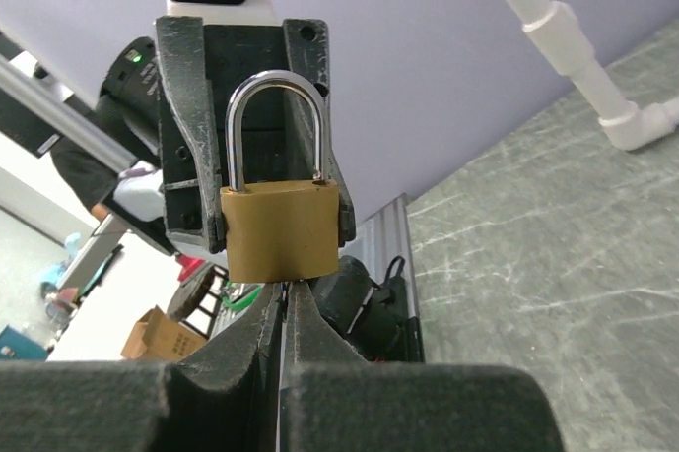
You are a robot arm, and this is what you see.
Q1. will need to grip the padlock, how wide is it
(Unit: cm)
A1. around 3.1 cm

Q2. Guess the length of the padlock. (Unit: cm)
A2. around 6.5 cm

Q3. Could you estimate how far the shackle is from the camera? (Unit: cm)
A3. around 13.1 cm

